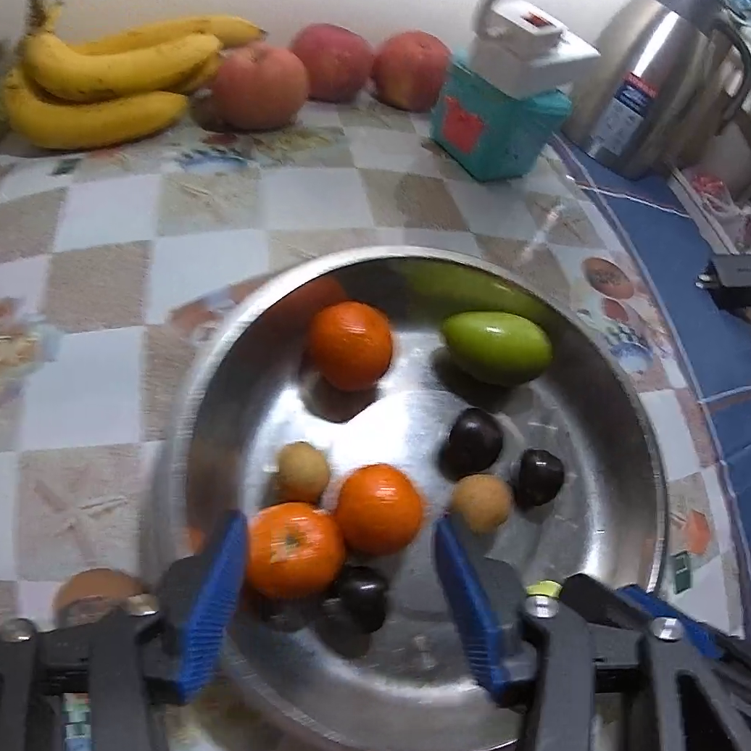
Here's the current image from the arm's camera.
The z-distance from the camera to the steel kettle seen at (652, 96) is 28.2 centimeters.
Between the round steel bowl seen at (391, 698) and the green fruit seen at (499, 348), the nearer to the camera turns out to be the round steel bowl.
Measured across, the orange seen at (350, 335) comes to 3.7 centimeters.
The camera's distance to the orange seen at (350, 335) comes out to 18.8 centimeters.
